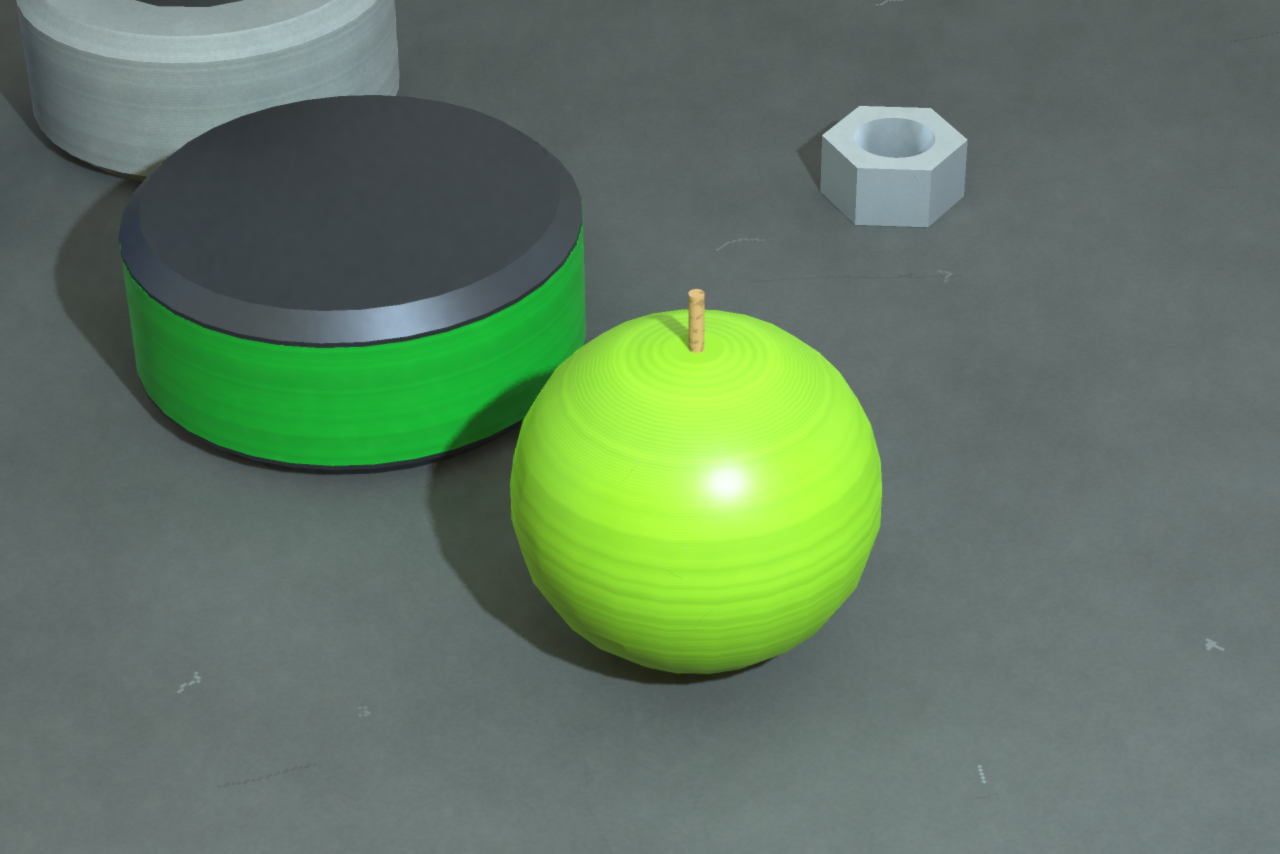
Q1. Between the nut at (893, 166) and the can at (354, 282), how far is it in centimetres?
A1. 13 cm

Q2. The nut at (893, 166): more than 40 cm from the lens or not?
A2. yes

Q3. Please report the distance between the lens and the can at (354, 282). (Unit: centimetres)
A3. 49 cm

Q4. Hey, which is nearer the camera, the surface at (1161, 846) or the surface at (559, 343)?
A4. the surface at (1161, 846)

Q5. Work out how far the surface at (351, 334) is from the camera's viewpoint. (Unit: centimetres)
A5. 48 cm

